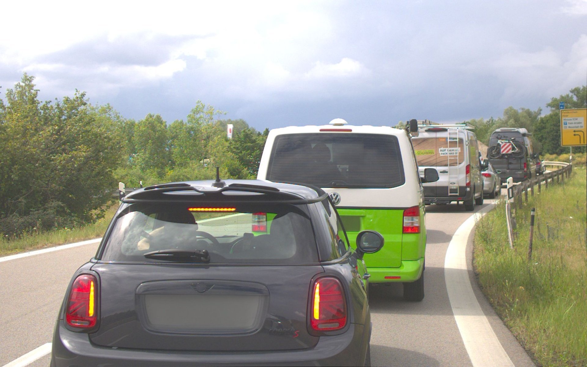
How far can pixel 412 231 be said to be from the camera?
35.2 ft

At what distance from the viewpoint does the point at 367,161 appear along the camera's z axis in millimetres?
10938

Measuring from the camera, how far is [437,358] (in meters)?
8.31

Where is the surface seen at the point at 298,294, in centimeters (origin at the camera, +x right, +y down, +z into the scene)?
(4, 57, 527)

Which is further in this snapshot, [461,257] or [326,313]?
[461,257]

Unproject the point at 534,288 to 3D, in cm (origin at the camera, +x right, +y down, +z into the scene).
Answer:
(292, 130, 1259)

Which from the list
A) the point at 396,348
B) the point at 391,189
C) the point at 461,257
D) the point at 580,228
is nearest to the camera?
the point at 396,348

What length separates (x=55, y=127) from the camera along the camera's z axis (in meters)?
32.8

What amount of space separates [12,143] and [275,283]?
2666 centimetres

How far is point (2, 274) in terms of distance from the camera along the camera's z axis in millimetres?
14557

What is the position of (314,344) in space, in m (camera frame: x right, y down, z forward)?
(0.12, 0.82, 5.22)

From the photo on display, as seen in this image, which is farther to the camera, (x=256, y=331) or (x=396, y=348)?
(x=396, y=348)

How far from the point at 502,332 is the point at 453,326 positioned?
53 centimetres

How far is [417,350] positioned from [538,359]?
98 cm

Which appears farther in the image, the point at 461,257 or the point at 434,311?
the point at 461,257

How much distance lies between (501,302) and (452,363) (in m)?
3.74

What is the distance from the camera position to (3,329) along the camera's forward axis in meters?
9.64

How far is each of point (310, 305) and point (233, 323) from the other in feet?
1.39

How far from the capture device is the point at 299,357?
5221 millimetres

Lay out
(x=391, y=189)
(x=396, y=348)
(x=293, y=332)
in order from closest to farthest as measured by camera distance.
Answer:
(x=293, y=332), (x=396, y=348), (x=391, y=189)

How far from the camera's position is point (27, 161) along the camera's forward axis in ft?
101

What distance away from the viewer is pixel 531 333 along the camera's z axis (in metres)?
9.51

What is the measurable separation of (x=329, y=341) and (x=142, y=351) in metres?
0.95
